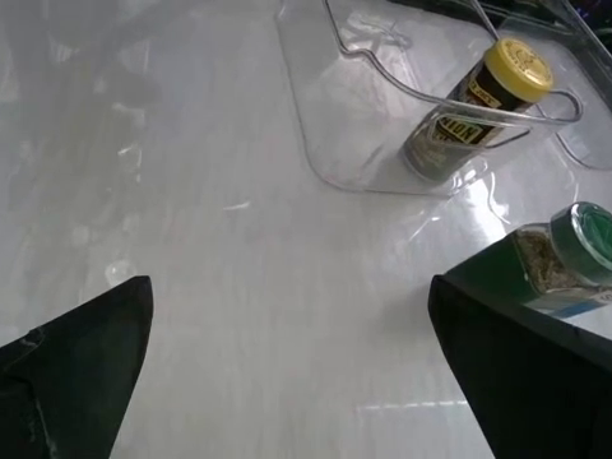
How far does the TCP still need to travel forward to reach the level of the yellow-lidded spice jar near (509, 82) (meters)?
0.189 meters
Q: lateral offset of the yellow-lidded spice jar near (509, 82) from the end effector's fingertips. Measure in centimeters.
Right: 15.1 centimeters
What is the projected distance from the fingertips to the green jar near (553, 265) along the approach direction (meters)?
0.104 meters
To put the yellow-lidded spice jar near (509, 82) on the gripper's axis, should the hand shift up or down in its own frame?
Up
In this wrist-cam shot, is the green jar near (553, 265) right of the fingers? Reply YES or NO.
YES
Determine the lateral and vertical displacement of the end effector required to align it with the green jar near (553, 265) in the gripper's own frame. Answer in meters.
Right: 0.147 meters, down: 0.040 meters
